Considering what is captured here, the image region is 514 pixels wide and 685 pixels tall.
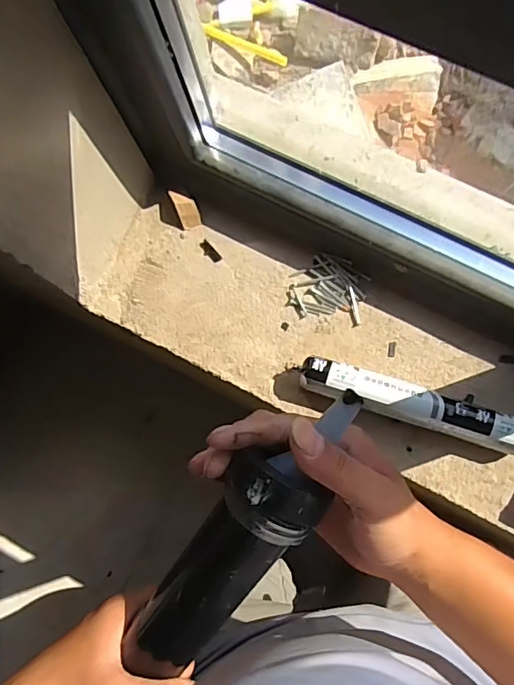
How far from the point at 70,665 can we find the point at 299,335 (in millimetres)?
484

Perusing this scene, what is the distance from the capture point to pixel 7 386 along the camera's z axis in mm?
1812

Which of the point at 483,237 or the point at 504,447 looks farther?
the point at 483,237

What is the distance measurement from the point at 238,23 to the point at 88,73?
52.86 inches

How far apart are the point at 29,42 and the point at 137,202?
26.4cm

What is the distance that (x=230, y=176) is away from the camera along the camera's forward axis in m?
0.715

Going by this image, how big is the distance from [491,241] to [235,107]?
0.387 meters

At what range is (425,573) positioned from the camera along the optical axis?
0.300 meters

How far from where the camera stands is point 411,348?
688 mm

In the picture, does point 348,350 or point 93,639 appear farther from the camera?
point 348,350

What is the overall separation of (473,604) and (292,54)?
1.711 metres

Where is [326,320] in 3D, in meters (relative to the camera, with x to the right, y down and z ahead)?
(0.093, -0.023, 0.712)

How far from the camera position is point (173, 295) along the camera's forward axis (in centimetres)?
75.4

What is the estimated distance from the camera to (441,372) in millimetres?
676

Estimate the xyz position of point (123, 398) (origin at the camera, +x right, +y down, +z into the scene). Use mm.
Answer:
(-562, 254, 2211)

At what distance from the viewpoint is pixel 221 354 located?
2.367ft

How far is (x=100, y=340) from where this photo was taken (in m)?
2.133

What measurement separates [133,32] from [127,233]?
278 mm

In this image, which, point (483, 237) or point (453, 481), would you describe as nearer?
point (453, 481)

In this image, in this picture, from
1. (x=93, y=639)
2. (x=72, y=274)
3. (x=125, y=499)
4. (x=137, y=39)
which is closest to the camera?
(x=93, y=639)

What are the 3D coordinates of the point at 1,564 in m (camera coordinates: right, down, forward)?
(-0.749, 0.655, 1.455)

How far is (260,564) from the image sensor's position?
300 mm

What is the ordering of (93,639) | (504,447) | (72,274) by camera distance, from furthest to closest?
1. (72,274)
2. (504,447)
3. (93,639)
